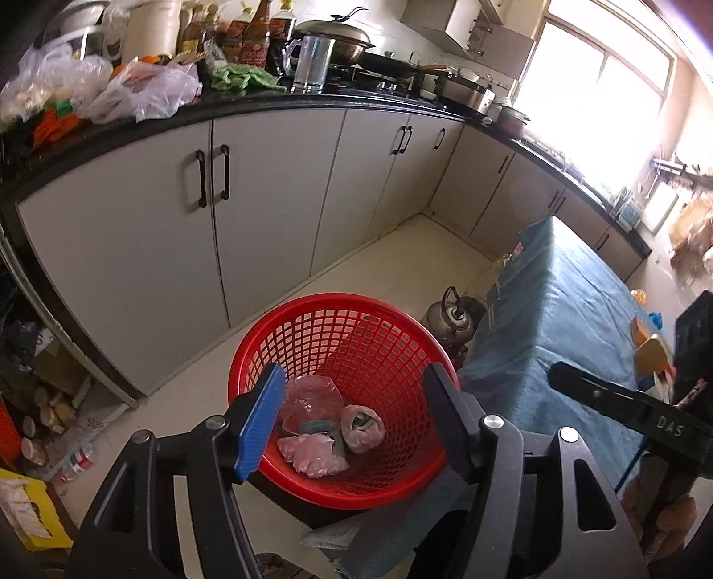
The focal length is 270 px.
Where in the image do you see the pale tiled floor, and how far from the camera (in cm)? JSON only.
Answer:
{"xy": [401, 254], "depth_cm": 146.9}

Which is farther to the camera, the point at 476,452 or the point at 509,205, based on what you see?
the point at 509,205

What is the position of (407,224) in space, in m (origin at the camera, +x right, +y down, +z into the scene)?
(0.338, -0.465, 1.688)

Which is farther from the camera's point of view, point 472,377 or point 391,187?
point 391,187

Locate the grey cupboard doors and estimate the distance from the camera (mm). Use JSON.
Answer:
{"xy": [268, 201], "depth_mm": 648}

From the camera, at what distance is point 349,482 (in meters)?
0.247

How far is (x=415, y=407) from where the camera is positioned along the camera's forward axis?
287mm

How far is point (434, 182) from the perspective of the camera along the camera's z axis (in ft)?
5.204

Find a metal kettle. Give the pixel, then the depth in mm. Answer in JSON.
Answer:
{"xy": [450, 316], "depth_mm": 1035}

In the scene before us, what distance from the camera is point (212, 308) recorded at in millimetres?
729

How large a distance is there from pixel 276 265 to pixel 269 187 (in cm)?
30.5

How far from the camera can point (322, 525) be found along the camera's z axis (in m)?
0.250

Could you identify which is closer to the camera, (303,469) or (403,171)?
(303,469)

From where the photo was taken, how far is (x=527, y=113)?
56.46 inches

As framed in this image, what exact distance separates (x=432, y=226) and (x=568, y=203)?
94.6cm

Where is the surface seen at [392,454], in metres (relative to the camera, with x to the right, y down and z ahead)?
(0.045, 0.186, 0.284)

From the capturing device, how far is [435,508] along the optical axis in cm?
14.5

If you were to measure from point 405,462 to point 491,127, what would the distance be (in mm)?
2083

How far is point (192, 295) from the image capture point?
2.052 feet

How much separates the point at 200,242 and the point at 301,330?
16.73 inches

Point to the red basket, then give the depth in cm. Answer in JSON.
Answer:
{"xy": [285, 352], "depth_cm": 28.8}
